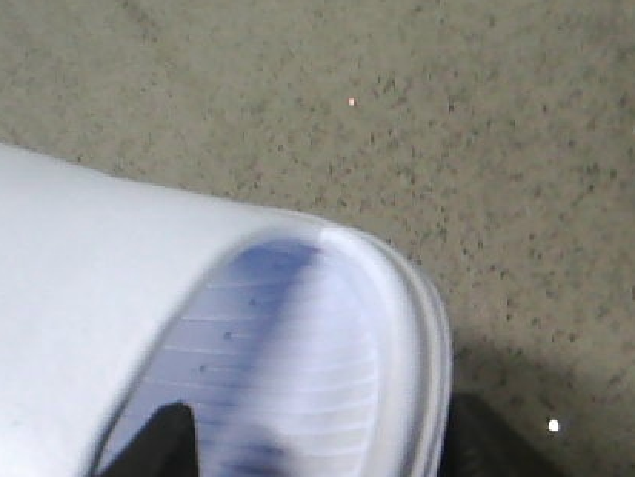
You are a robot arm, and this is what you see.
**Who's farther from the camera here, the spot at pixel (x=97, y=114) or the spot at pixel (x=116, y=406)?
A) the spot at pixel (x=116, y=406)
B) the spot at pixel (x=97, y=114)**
B

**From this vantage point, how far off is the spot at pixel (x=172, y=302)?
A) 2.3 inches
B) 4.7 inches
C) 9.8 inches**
B

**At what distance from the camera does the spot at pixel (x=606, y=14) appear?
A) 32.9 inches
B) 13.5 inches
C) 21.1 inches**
B

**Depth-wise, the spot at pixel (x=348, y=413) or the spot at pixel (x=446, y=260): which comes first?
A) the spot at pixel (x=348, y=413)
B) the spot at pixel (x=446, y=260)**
A

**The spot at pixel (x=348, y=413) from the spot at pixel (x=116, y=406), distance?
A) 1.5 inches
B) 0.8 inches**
A

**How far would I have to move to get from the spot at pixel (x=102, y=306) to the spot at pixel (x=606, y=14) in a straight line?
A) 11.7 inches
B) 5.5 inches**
A

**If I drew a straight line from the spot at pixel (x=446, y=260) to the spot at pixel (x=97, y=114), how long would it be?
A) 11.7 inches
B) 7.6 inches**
A

